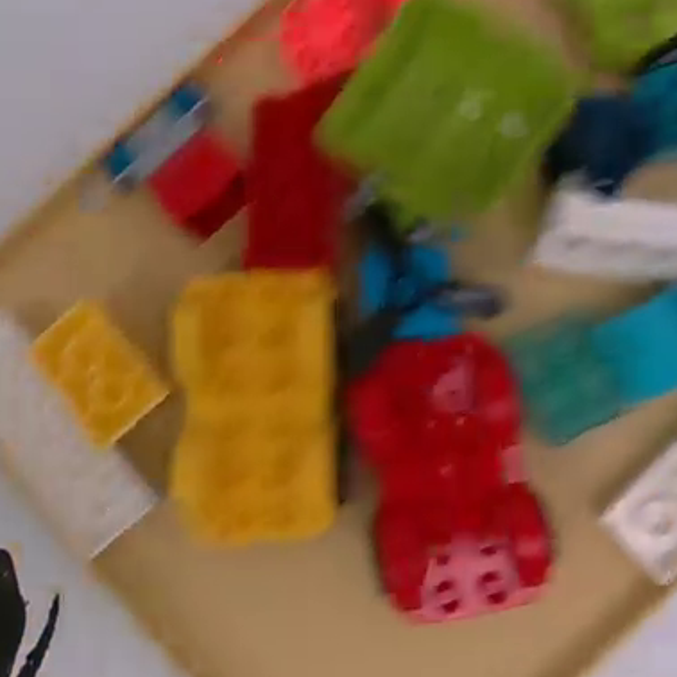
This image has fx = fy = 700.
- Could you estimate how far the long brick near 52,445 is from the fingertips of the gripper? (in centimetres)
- 20.9 cm.
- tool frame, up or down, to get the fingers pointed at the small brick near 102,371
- Down.
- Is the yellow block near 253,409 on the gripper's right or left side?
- Left.
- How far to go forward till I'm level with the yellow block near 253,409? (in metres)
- 0.138 m.
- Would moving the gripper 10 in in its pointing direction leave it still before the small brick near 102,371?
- No.
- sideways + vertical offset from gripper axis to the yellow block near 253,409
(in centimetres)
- 3.5 cm to the left, then 5.9 cm down.
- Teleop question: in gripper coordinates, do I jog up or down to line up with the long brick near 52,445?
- Down.
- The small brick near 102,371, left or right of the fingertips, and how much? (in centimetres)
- 9.4 cm to the left.
